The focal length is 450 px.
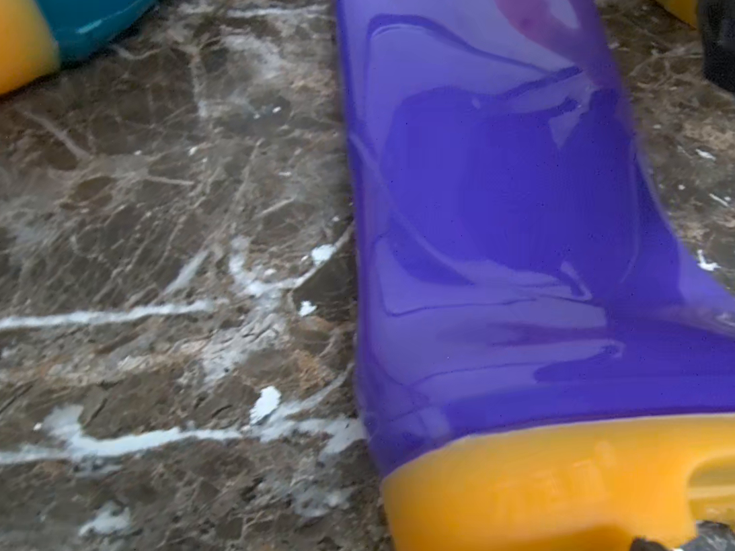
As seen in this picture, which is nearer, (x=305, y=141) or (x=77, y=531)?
(x=77, y=531)

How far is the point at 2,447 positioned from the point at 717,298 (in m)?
0.264

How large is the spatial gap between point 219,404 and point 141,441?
25 millimetres

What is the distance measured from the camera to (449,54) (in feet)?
0.663

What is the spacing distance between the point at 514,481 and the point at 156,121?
19.1 cm

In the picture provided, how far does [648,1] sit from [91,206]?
325mm

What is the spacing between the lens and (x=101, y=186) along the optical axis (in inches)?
7.42

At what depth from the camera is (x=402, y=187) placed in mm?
172

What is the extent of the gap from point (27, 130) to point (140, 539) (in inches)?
6.01

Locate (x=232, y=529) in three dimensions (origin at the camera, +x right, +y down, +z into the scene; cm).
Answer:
(-4.1, 7.4, 14.0)

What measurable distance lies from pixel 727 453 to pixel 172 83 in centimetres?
23.5

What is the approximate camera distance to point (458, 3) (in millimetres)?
212

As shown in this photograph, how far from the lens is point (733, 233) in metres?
0.206

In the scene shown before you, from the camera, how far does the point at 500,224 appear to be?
0.568ft

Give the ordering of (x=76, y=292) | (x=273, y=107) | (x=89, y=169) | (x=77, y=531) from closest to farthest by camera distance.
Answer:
1. (x=77, y=531)
2. (x=76, y=292)
3. (x=89, y=169)
4. (x=273, y=107)

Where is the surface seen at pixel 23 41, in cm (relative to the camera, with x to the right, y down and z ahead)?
(-11.6, -7.4, 17.5)

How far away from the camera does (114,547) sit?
0.449ft

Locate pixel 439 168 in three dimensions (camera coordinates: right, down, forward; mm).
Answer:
(29, -39, 179)

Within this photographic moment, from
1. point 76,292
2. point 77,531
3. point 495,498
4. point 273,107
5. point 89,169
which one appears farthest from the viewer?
point 273,107

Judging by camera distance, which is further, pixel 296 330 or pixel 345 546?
pixel 296 330

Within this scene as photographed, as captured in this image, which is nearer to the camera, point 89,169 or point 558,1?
point 89,169

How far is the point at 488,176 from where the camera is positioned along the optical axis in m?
0.182

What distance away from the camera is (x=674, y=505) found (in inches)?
3.56
